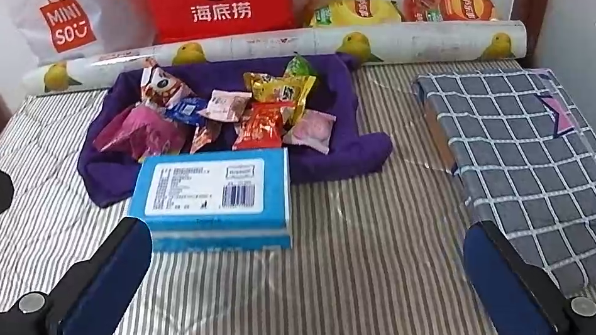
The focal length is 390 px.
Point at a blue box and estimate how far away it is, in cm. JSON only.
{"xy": [216, 198], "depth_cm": 34.2}
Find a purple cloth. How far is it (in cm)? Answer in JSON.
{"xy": [345, 151], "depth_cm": 41.4}
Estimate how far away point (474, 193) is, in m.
0.36
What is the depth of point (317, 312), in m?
0.31
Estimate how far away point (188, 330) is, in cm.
29.8
